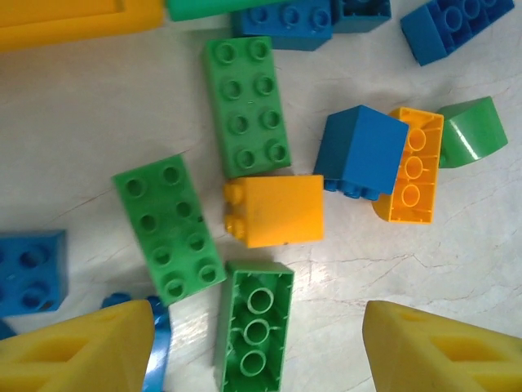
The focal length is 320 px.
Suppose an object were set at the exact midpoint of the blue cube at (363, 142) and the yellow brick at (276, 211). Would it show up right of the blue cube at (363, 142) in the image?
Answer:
no
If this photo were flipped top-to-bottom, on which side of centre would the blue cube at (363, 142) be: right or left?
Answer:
right
